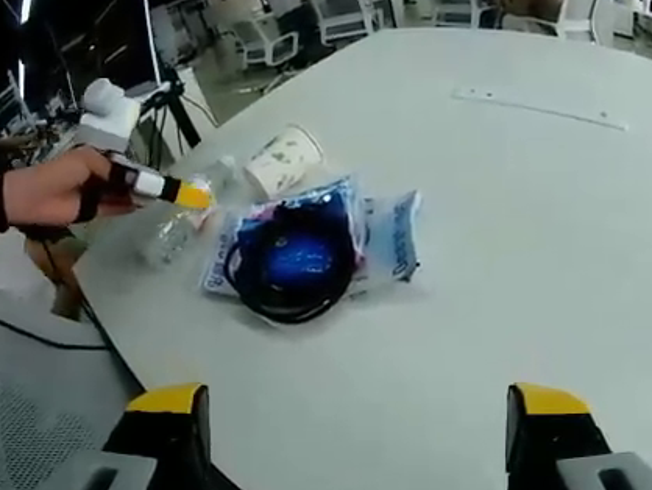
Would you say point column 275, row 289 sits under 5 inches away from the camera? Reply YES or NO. NO
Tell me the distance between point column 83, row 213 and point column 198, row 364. 8.5 inches
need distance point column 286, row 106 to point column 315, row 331 19.9 inches
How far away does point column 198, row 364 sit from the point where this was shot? 10.2 inches
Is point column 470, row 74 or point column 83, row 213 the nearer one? point column 83, row 213
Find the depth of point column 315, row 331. 9.9 inches
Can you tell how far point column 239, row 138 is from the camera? 22.5 inches
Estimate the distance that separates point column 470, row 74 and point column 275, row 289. 21.4 inches
